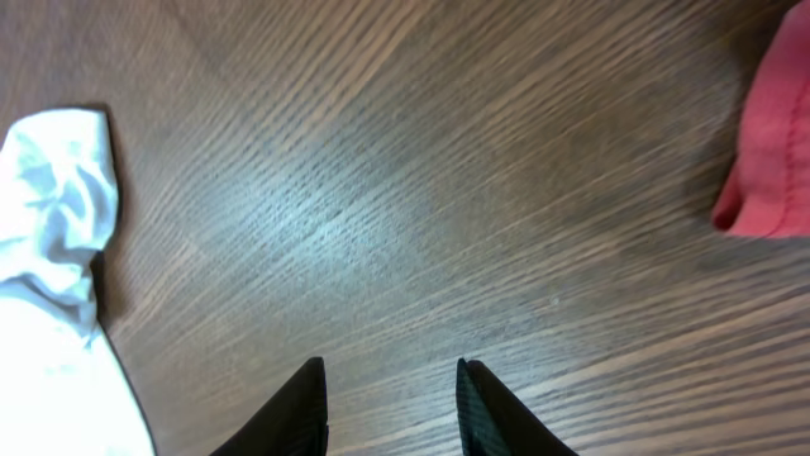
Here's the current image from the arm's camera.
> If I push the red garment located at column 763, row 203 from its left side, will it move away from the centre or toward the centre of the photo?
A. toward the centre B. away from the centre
B. away from the centre
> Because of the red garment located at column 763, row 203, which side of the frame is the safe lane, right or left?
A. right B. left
B. left
